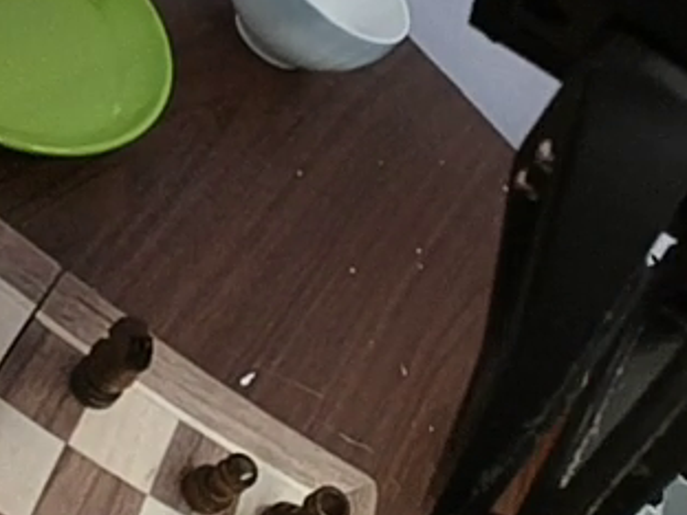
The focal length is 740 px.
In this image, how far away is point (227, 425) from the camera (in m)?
0.25

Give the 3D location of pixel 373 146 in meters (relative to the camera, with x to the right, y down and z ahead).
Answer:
(0.018, -0.069, 0.458)

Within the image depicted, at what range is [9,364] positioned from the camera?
213 mm

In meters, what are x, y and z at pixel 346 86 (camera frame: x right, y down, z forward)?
(0.001, -0.111, 0.477)

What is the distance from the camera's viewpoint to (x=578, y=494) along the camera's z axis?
9.5 centimetres

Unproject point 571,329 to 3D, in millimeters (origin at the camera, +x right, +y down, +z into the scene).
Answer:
(28, 9, 89)

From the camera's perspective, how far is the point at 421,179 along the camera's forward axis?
18.72 inches

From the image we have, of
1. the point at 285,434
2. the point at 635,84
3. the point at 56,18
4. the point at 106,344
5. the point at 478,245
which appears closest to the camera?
the point at 635,84

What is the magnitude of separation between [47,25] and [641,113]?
1.009 feet

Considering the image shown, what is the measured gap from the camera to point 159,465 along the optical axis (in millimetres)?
229

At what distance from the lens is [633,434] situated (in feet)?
0.31

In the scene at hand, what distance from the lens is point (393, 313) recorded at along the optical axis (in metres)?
0.38

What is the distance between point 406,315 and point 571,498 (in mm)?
298

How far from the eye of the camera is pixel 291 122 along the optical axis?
0.42 m

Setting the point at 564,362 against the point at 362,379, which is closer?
the point at 564,362

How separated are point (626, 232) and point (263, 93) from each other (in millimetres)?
350

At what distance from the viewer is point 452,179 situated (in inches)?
19.78

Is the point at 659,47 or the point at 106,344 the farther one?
the point at 106,344

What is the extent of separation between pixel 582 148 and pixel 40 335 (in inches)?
7.58

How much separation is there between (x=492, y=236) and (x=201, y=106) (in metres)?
0.22

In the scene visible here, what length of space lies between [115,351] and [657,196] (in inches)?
6.44

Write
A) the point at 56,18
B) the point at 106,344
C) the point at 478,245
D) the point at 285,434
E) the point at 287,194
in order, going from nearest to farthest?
the point at 106,344 < the point at 285,434 < the point at 56,18 < the point at 287,194 < the point at 478,245

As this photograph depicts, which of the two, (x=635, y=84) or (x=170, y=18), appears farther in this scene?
(x=170, y=18)
